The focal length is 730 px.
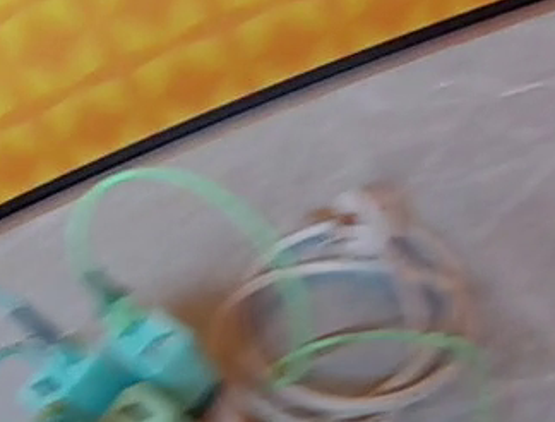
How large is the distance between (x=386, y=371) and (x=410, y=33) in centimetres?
27.9

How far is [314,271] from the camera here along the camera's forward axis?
387 mm

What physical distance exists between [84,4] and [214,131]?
5.00 inches

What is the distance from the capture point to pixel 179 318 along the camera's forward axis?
399 millimetres

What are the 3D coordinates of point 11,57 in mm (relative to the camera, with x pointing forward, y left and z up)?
(465, 183, 106)

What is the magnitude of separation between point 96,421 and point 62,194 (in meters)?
0.273

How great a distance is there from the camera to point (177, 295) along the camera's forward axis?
41.1 cm

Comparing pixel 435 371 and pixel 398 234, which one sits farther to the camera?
pixel 398 234

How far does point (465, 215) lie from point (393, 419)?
0.403 ft

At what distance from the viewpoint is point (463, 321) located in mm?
338

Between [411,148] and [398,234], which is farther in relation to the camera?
[411,148]

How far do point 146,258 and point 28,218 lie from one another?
0.127 meters

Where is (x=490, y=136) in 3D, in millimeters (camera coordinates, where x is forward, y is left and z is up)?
(414, -126, 44)

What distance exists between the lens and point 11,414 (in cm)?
39.2

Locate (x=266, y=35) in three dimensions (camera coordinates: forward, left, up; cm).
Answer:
(49.7, 0.8, 12.2)

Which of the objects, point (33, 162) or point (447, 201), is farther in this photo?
point (33, 162)

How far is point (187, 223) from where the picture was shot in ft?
1.467

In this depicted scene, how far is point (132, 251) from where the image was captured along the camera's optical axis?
1.469 ft

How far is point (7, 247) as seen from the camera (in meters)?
0.495

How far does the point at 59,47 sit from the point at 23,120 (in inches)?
2.59

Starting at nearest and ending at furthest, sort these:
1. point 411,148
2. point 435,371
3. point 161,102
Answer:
point 435,371
point 411,148
point 161,102

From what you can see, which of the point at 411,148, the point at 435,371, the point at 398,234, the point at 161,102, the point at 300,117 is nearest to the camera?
the point at 435,371

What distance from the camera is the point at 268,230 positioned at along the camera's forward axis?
0.421 meters
